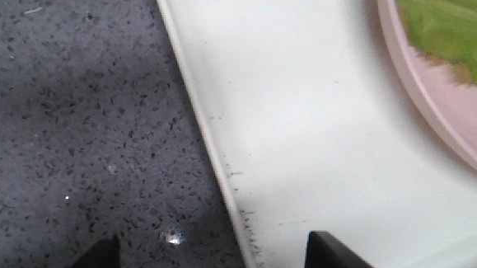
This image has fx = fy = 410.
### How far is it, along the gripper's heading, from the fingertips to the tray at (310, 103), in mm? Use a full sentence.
Counting only the direction the gripper points, the tray at (310, 103) is ahead of the jaw tips by 76 mm.

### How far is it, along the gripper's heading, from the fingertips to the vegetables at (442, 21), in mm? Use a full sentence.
Counting only the direction the gripper points, the vegetables at (442, 21) is ahead of the jaw tips by 93 mm.

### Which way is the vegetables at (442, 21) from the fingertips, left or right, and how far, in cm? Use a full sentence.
Measured left/right from the fingertips, the vegetables at (442, 21) sits 10.8 cm right.

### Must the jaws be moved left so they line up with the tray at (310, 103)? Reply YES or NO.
NO.

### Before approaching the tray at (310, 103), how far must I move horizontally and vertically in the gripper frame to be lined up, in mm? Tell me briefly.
Go 47 mm right and 28 mm up.

